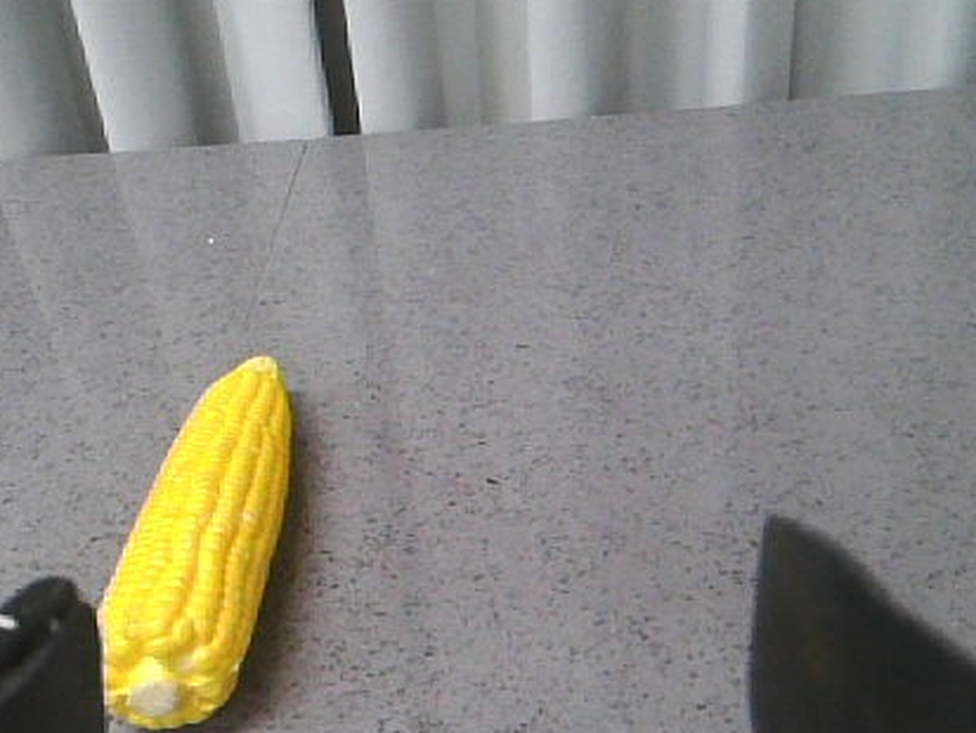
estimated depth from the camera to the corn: 35 cm
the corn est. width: 4 cm
